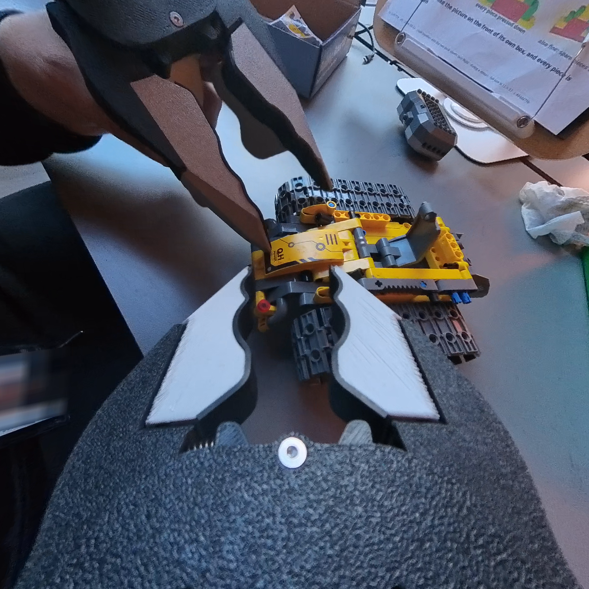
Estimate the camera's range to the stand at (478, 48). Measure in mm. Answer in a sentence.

From where the picture was taken, the stand at (478, 48) is about 297 mm away.

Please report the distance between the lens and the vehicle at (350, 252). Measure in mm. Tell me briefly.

The vehicle at (350, 252) is at a depth of 160 mm.

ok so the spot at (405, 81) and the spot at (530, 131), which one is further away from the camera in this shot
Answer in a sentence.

Between the spot at (405, 81) and the spot at (530, 131), the greater distance from the camera belongs to the spot at (405, 81).

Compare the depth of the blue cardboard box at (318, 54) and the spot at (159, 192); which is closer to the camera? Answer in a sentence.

Between the blue cardboard box at (318, 54) and the spot at (159, 192), the one that comes first in depth is the spot at (159, 192).

